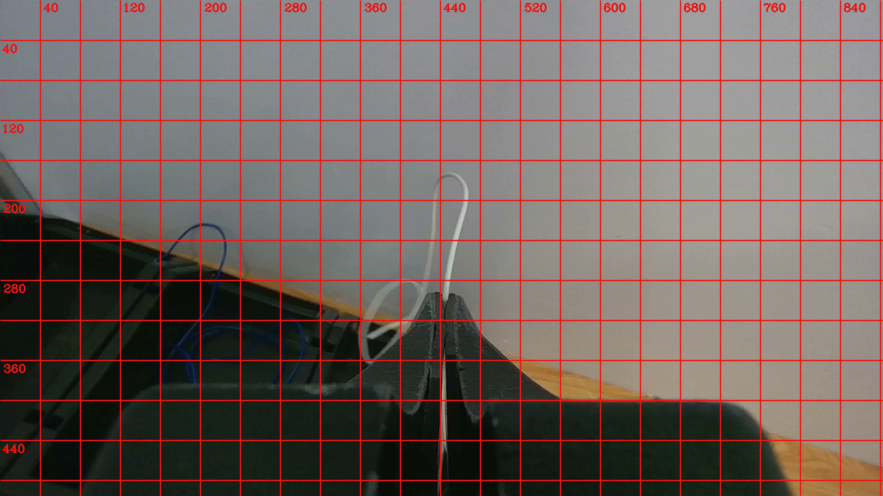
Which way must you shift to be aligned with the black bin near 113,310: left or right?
left

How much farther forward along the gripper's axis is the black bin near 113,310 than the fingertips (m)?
0.069

